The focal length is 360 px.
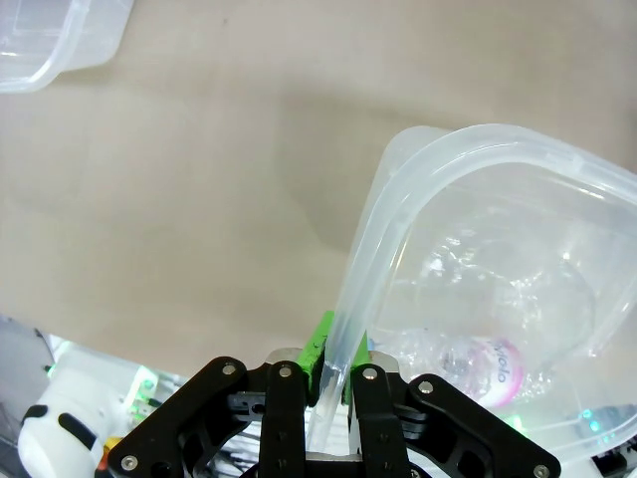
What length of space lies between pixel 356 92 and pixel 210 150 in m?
0.12

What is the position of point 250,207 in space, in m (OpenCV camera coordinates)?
(-0.054, -0.029, 0.283)

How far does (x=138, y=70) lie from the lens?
0.24m

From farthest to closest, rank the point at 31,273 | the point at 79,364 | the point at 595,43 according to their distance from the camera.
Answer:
the point at 79,364
the point at 31,273
the point at 595,43

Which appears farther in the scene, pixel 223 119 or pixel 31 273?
pixel 31 273

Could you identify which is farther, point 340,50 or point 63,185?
point 63,185

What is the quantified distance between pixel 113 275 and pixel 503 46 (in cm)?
39.8

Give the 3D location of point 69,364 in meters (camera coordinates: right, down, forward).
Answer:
(-0.363, 0.176, 0.417)

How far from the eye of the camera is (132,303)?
1.032ft

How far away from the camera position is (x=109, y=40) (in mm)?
224

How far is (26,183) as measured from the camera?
0.865 feet

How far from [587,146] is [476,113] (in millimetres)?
131

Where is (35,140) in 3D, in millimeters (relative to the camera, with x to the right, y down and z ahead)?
(-261, -95, 250)

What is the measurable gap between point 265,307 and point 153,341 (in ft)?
0.42

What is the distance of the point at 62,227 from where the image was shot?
11.12 inches

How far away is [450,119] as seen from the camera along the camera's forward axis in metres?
0.26

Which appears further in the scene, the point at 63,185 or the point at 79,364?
the point at 79,364

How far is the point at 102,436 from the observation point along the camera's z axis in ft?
1.22

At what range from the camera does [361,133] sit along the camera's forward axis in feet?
0.87

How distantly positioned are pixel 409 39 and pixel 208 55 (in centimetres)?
15.2

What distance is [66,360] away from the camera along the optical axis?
42.5 cm

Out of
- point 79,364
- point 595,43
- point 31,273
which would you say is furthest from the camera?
point 79,364

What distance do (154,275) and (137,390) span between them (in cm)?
28.6
